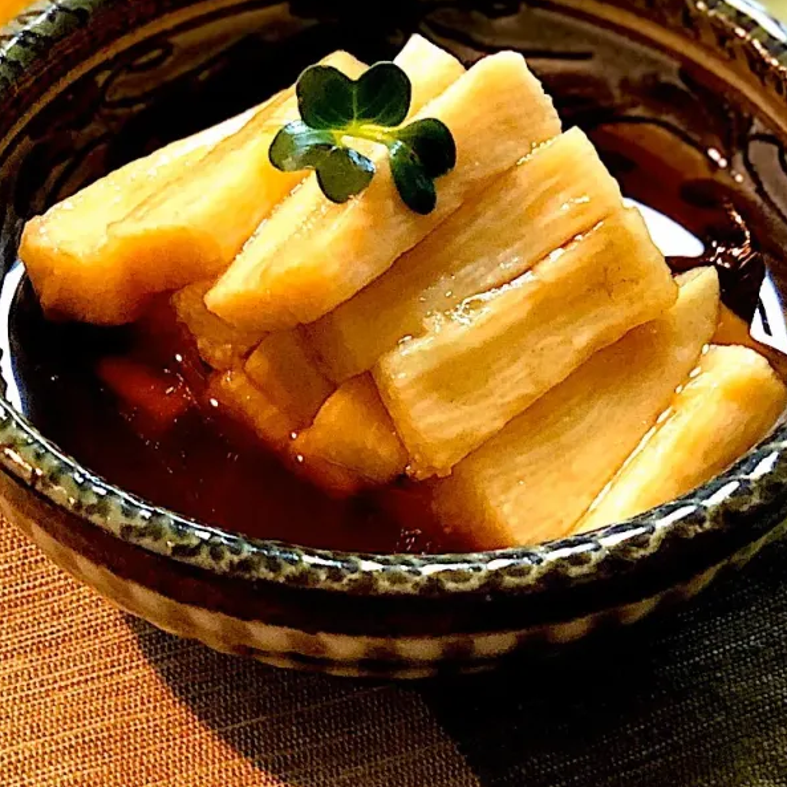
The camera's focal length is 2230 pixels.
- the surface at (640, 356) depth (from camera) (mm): 250
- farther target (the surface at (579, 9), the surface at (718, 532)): surface at (579, 9)
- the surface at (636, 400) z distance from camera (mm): 247
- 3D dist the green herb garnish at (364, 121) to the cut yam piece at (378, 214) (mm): 13
